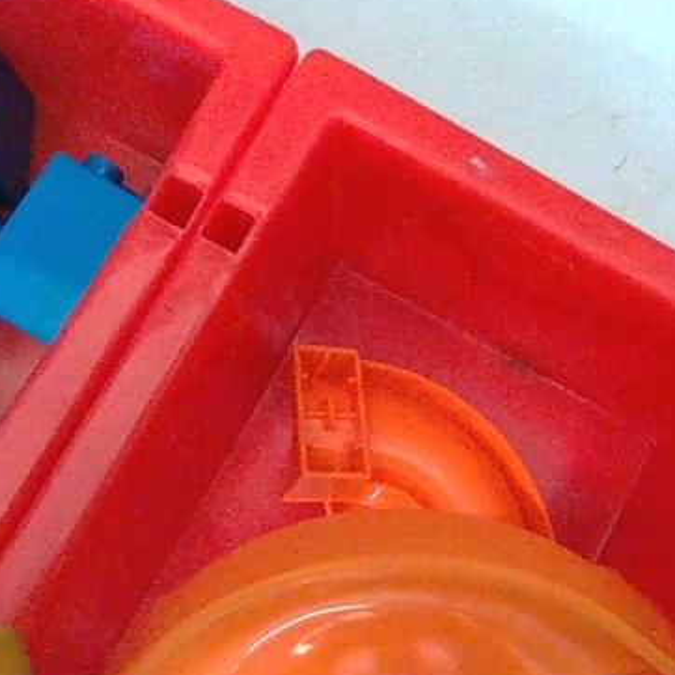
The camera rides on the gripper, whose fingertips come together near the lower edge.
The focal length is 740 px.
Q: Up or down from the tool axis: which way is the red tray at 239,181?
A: Shift up.
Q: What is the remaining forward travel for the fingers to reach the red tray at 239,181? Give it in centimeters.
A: About 5.2 centimeters, forward only.
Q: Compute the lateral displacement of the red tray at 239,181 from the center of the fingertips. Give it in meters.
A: 0.025 meters left.
